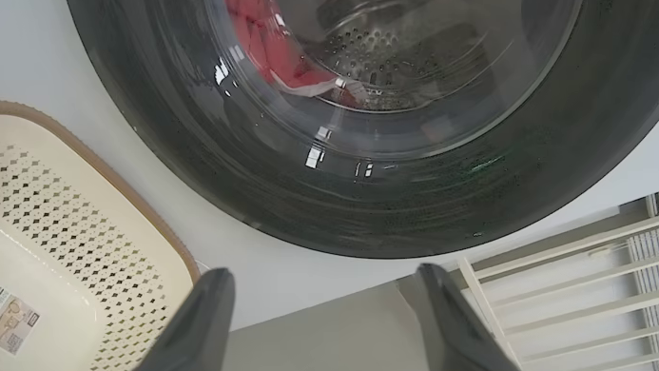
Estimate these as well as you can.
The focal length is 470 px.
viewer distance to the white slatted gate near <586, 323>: 174.9 centimetres
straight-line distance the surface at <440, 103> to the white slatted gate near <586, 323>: 169.5 centimetres
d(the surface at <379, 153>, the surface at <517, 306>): 157.5 centimetres
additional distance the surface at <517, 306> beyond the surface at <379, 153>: 131.0 centimetres
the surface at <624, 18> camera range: 34.9 centimetres
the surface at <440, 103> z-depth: 46.9 centimetres
